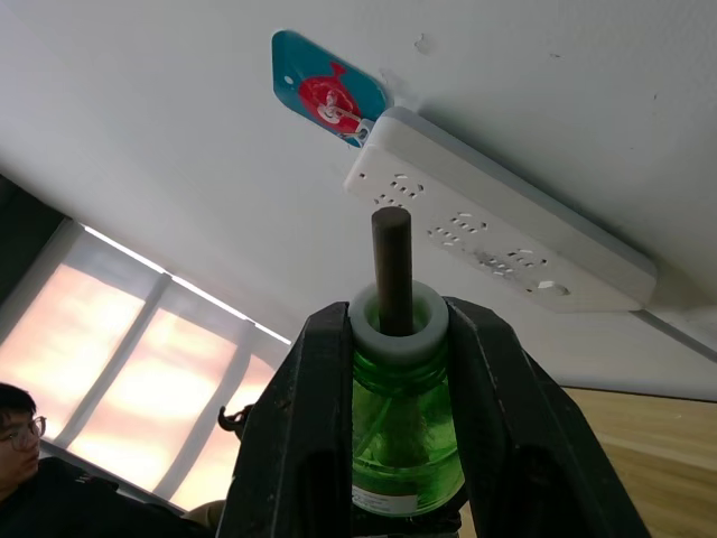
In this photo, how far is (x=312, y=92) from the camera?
27.8 cm

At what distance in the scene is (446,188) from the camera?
0.777 feet

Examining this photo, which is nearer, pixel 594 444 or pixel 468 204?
pixel 594 444

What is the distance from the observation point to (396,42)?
0.209 meters

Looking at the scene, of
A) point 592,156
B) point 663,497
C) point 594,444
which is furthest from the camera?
point 663,497

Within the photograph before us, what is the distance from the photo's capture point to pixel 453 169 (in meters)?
0.229

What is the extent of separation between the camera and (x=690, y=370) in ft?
1.106

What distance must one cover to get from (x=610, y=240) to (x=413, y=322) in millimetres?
194

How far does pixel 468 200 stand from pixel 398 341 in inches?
6.66

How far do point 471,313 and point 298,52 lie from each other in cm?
22.2

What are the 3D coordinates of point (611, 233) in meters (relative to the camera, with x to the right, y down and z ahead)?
(0.144, -0.020, 0.249)

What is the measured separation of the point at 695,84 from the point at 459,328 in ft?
0.482

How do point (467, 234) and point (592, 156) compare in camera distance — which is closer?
point (592, 156)

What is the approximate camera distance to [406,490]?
0.103 meters

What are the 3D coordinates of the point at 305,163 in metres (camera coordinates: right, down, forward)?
(-0.048, -0.091, 0.377)

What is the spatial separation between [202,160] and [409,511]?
0.497 metres

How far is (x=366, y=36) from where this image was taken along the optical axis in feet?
0.707

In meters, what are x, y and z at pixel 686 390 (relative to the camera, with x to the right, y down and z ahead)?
(0.283, 0.106, 0.375)

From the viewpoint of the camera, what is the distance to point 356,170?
0.273 m

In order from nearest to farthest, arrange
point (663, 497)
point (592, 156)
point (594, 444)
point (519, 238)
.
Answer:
1. point (594, 444)
2. point (592, 156)
3. point (519, 238)
4. point (663, 497)

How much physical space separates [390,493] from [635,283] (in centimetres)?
20.3

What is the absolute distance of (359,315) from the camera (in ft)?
0.290

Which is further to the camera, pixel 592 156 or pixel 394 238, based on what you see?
pixel 592 156
